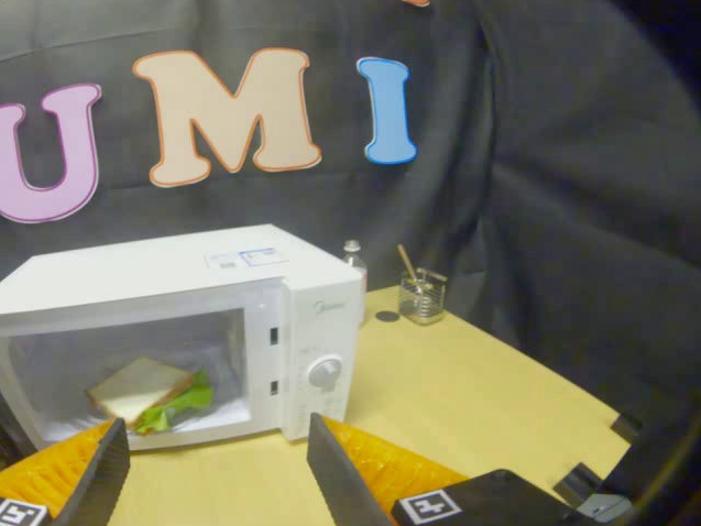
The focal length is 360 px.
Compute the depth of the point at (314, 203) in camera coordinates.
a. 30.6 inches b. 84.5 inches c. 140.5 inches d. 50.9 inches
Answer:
a
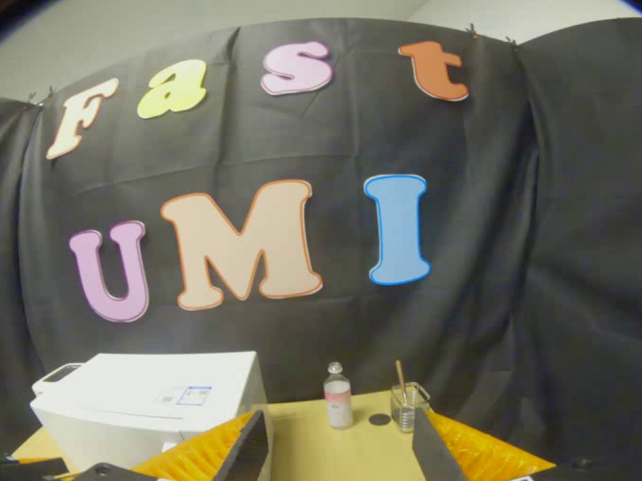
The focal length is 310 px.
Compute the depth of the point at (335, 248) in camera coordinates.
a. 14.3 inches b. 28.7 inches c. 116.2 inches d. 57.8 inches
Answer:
b
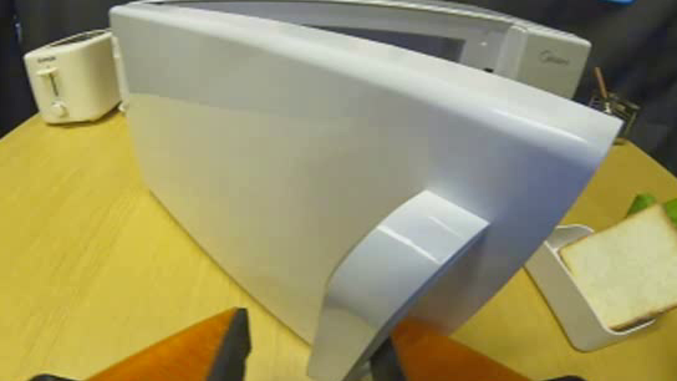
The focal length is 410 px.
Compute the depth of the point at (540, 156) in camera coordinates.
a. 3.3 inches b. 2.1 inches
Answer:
a
